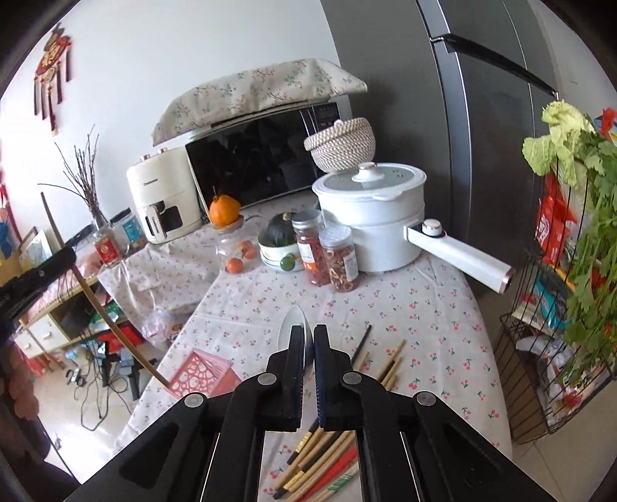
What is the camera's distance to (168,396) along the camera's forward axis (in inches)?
12.90

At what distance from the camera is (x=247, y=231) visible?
0.586m

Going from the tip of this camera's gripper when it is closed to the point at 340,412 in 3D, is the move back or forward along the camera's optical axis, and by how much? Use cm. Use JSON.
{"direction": "back", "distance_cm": 6.2}

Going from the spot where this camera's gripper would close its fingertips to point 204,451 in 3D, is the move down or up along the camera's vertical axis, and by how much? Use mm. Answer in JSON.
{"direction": "down", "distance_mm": 19}

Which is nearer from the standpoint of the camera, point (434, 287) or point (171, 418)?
point (171, 418)

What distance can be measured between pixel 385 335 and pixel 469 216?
0.391 meters

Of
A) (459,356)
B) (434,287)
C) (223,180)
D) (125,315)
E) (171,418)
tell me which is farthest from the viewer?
(125,315)

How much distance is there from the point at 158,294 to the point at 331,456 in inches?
30.16

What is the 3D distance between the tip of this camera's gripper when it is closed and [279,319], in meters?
0.318

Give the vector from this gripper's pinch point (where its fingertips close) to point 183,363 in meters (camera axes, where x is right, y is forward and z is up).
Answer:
(-0.167, 0.134, -0.083)

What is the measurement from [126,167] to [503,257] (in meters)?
1.494

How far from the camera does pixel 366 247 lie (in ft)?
1.414

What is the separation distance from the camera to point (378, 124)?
2.305ft

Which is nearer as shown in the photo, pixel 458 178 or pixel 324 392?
pixel 324 392

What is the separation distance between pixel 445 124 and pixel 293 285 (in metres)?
0.538

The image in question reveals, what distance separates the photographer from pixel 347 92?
0.503 m

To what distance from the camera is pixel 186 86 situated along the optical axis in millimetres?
625

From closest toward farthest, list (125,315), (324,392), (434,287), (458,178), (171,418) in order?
(171,418), (324,392), (434,287), (458,178), (125,315)

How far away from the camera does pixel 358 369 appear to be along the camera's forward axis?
31.5 cm

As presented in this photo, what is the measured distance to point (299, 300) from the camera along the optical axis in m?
0.468

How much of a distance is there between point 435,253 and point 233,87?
0.609m

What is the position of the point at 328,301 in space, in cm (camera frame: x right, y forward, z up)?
(3.4, 44.8, -5.6)

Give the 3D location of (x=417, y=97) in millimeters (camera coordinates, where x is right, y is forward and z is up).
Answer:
(285, 459, 464)

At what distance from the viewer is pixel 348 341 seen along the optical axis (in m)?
0.365

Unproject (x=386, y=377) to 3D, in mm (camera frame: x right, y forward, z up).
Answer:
(104, 291, -145)

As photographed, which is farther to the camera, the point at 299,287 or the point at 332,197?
the point at 299,287

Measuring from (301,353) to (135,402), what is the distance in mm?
949
